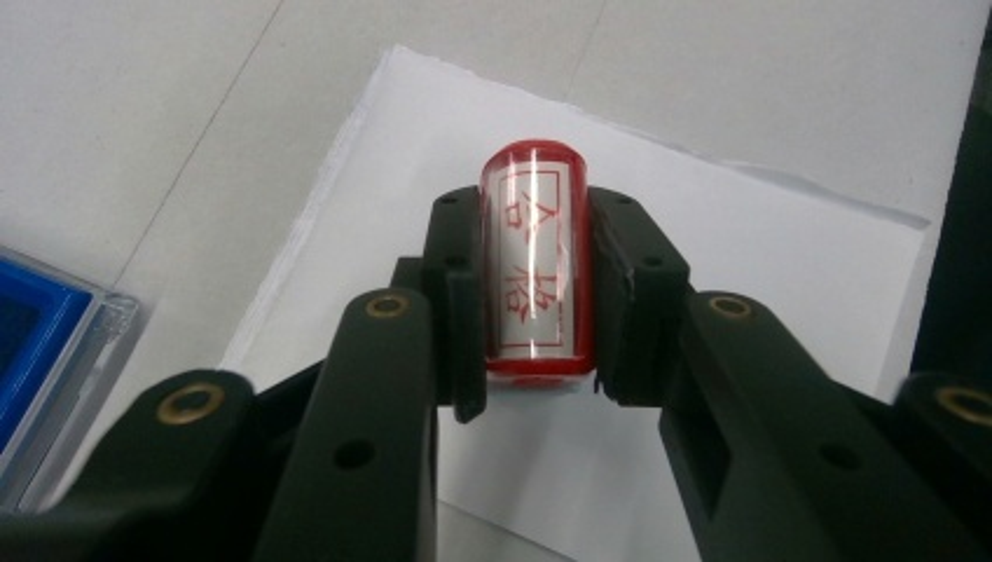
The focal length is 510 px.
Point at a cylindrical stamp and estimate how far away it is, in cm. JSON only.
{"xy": [534, 197], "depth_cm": 10.3}
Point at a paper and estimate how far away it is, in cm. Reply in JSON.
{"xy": [555, 469], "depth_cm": 12.3}
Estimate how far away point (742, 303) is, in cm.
8.1
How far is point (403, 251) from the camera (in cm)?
13.2
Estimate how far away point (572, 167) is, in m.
0.107
